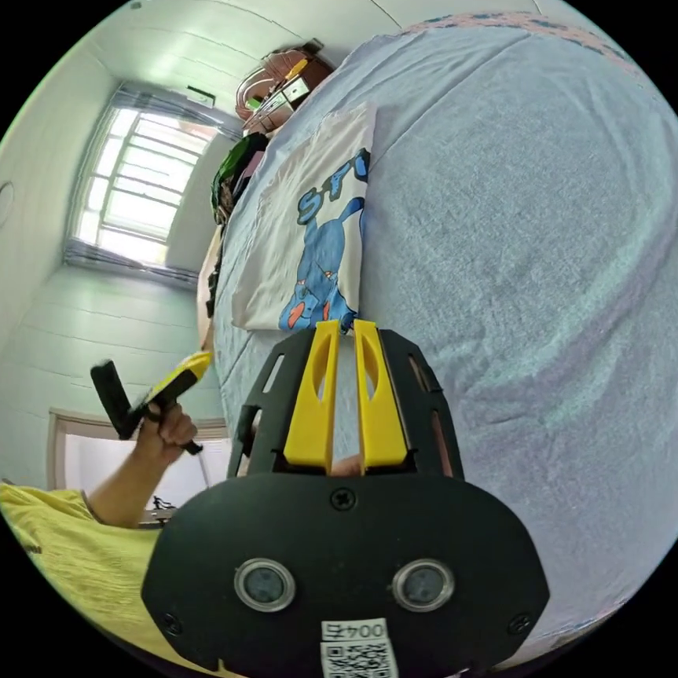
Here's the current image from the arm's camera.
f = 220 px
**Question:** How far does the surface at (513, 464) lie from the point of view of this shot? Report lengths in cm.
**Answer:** 10 cm.

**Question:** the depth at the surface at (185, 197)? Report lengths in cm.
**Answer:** 237 cm.

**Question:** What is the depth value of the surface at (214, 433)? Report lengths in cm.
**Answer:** 228 cm.

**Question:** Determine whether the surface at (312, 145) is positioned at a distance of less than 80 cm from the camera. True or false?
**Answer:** True.

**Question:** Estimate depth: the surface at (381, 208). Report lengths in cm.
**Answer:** 21 cm.

